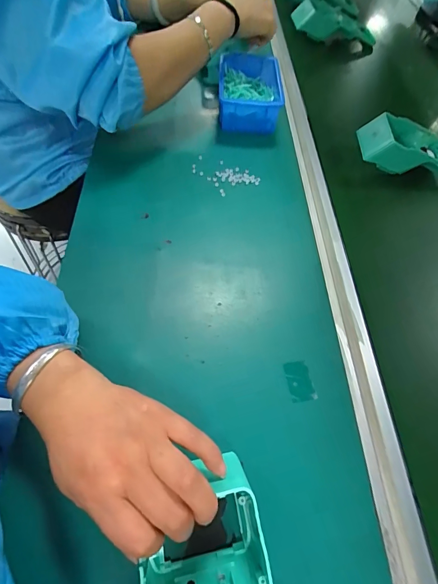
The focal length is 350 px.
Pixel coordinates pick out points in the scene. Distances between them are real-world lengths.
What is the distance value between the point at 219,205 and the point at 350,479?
13.46 inches

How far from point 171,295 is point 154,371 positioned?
88 mm

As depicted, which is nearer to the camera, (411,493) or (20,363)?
(20,363)

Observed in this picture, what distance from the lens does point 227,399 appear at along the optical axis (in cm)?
32.7

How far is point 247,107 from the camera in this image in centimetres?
52.4

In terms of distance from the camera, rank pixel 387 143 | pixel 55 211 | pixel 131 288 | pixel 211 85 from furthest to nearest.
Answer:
pixel 55 211 → pixel 211 85 → pixel 387 143 → pixel 131 288

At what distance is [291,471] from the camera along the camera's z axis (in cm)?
30.8

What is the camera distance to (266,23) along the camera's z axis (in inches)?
22.48

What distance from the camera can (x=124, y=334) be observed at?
35.8cm

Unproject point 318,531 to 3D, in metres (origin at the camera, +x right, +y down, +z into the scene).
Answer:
(0.082, 0.198, 0.286)

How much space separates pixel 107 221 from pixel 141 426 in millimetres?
265

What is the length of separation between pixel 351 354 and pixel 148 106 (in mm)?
427

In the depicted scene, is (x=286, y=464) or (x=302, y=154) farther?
(x=302, y=154)

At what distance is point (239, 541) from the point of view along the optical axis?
0.872 ft

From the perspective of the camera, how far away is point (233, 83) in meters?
0.548

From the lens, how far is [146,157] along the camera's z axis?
1.629 ft

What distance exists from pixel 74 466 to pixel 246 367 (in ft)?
0.572

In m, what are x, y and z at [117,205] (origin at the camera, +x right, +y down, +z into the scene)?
(-0.126, -0.108, 0.432)

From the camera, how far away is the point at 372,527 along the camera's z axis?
0.281 m

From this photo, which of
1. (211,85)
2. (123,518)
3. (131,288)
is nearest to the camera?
(123,518)

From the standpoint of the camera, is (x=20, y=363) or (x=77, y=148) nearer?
(x=20, y=363)

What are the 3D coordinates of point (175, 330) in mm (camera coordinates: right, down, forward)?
(-45, 40, 359)

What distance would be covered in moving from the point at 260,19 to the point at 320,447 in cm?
62.7
